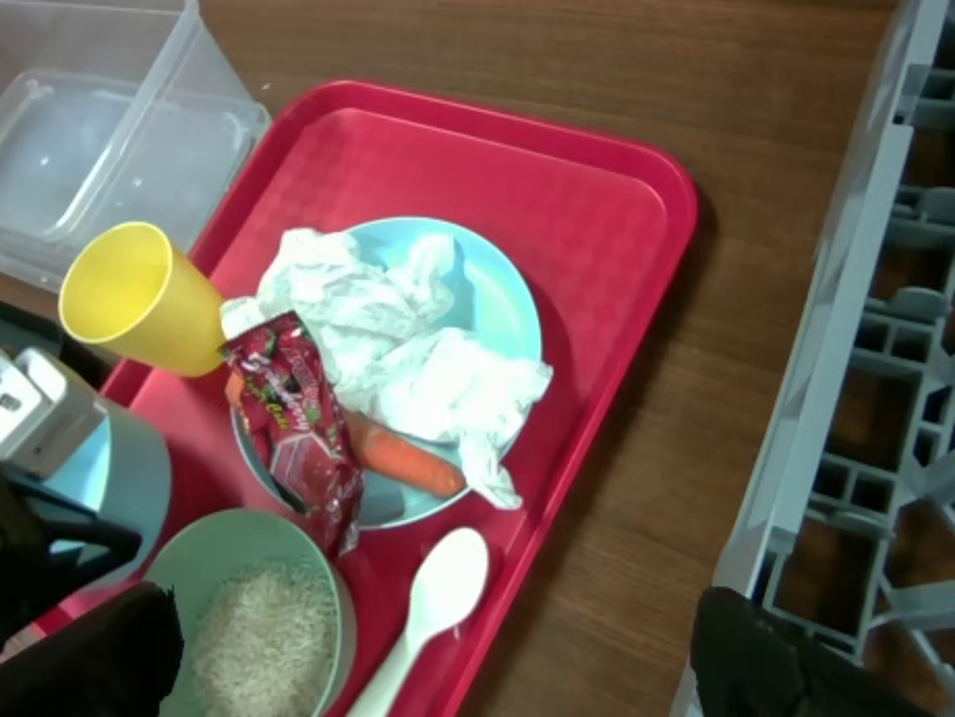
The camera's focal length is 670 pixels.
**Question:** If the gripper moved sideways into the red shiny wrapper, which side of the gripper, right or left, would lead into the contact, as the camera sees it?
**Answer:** left

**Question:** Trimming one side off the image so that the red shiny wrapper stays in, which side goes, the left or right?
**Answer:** right

